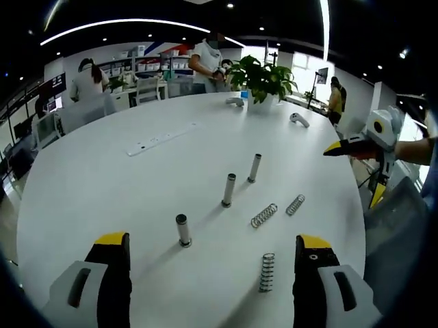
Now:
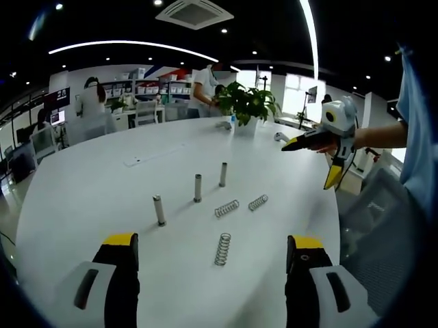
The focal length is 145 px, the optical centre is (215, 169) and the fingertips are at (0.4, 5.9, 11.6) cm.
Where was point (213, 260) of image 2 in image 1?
[256, 285]
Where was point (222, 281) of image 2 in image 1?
[268, 310]
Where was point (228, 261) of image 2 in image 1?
[273, 286]
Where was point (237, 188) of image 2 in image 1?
[269, 184]
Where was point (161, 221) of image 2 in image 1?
[184, 241]
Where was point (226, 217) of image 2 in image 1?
[264, 227]
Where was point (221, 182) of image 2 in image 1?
[251, 176]
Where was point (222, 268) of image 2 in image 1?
[266, 295]
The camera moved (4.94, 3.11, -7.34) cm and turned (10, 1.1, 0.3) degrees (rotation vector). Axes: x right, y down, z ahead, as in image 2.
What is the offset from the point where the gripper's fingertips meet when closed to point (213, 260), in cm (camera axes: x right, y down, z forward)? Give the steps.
Same point in image 1: (256, 285)
Lens distortion: too large to triangulate
Estimated depth ≈ 17.1 cm
Right of the camera ≈ -0.3 cm
Down from the camera ≈ 12.6 cm
From the fingertips = (right, down, depth) - fingertips = (-0.3, 12.6, 17.1) - (0.4, 5.9, 11.6) = (-0.7, 6.7, 5.5) cm
If I closed now, would that point be between the fingertips? no
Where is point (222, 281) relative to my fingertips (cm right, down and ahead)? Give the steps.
Same point in image 1: (268, 310)
Lens distortion: too large to triangulate
Estimated depth ≈ 14.2 cm
Right of the camera ≈ 0.9 cm
Down from the camera ≈ 14.2 cm
From the fingertips = (right, down, depth) - fingertips = (0.9, 14.2, 14.2) - (0.4, 5.9, 11.6) = (0.5, 8.3, 2.6) cm
If I closed now, would that point be between the fingertips? no
